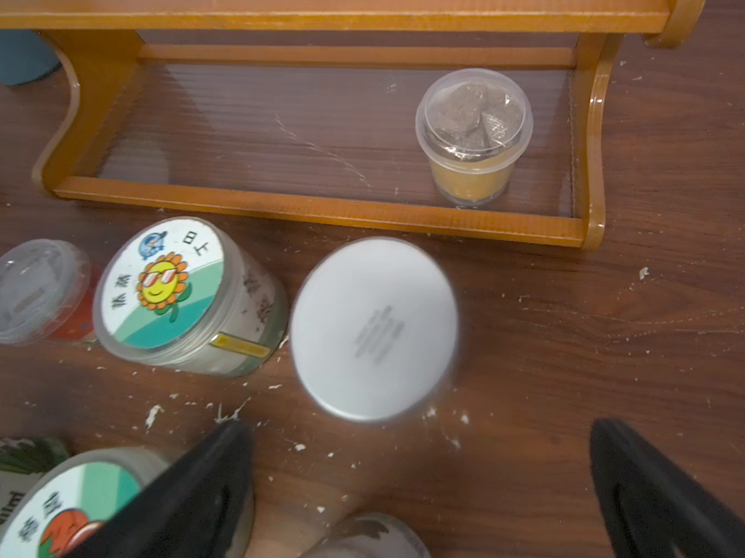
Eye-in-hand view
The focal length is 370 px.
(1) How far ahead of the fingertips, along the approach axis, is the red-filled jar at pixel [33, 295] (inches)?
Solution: 5.7
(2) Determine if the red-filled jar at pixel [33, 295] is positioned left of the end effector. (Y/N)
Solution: Y
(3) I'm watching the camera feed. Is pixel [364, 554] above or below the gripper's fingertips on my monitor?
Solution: below
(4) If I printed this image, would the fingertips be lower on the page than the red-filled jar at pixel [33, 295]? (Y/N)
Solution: Y
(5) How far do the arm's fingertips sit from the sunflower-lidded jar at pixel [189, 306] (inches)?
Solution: 6.8
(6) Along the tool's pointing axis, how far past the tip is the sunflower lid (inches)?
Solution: 4.7
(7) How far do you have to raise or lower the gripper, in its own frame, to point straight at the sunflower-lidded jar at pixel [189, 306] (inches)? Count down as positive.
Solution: 1.7
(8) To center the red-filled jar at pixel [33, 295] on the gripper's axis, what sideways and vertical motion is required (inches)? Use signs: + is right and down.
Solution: -10.2, 2.4
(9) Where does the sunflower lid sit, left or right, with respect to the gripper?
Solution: left
